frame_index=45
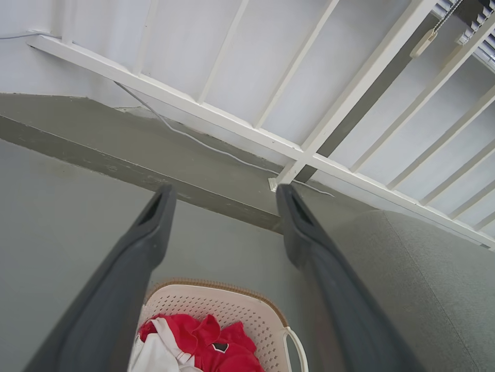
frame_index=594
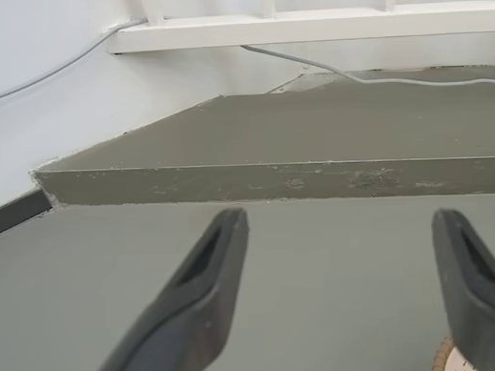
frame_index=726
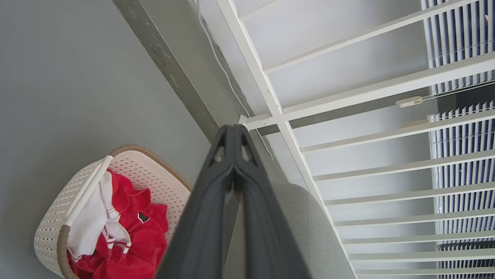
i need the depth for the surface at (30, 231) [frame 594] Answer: Around 870 mm.
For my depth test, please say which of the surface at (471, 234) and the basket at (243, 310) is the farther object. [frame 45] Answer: Farther: the surface at (471, 234)
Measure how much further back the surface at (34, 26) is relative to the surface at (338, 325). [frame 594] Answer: About 166 mm.
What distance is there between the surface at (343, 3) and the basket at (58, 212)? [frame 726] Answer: roughly 1017 mm
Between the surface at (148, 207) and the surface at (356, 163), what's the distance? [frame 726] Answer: My estimate is 1038 mm.
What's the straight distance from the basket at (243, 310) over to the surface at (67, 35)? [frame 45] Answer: Around 793 mm, point to point.
